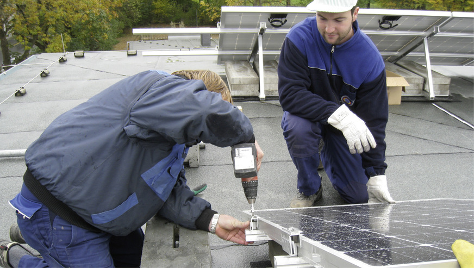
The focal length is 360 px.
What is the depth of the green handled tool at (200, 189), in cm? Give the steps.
Opposite edges: (193, 192), (206, 184)
Physical size parallel to the image plane ≈ 13.3 cm
Apparent size = √((206 − 193)² + (192 − 184)²) = 15 px
Depth = focal length × physical size / apparent size = 360 × 13.3 / 15 = 319.2 cm
